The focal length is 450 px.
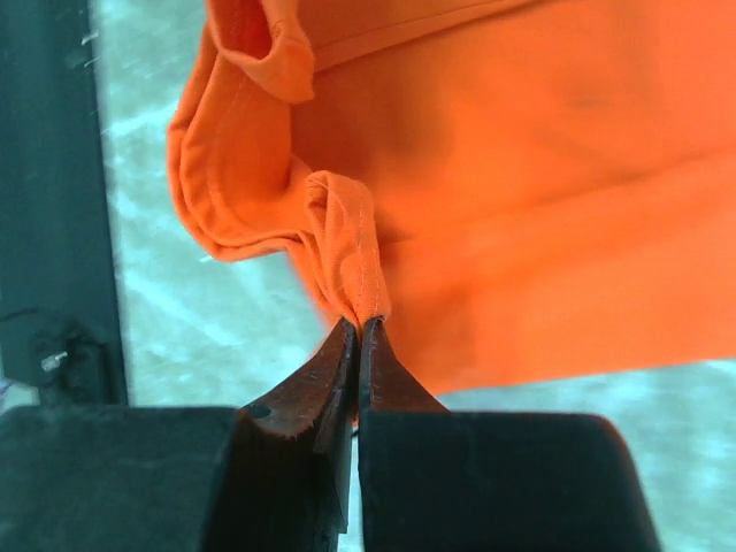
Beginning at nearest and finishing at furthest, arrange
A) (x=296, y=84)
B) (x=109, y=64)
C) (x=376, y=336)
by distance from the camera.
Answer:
(x=376, y=336)
(x=296, y=84)
(x=109, y=64)

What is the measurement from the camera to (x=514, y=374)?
22.6 centimetres

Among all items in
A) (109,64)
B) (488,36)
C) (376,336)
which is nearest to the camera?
(376,336)

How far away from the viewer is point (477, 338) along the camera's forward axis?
226 millimetres

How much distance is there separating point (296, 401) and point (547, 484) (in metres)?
0.057

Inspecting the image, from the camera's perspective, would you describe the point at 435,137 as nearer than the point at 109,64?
Yes

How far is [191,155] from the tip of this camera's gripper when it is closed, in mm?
92

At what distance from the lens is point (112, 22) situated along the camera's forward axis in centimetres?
26.1

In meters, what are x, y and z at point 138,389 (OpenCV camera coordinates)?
(-0.169, 0.082, 0.318)

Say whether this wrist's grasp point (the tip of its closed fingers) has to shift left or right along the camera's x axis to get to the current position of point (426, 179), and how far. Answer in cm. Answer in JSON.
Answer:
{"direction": "right", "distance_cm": 2.9}

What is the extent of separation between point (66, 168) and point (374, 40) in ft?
0.728

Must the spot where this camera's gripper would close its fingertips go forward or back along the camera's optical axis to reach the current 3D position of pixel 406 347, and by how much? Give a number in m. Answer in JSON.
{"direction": "forward", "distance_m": 0.082}

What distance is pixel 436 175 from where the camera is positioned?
21.7cm

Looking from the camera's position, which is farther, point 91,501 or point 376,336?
point 376,336

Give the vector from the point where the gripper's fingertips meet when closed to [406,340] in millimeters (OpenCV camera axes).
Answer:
(20, 16, 80)

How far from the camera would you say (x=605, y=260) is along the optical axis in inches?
8.09

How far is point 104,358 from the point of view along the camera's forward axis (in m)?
0.317

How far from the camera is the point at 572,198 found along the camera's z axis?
0.667 ft

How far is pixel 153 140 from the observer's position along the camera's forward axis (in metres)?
0.270

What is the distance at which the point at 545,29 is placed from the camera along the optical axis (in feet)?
0.635

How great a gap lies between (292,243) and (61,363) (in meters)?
0.278

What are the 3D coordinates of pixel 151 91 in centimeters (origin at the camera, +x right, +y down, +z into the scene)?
(-13.2, -10.7, 26.3)

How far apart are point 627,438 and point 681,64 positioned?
17.1 centimetres

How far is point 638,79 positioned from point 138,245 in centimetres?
29.0

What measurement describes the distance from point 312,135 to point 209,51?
68 mm

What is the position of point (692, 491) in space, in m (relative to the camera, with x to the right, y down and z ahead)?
(0.153, 0.105, 0.216)

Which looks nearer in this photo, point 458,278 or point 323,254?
point 323,254
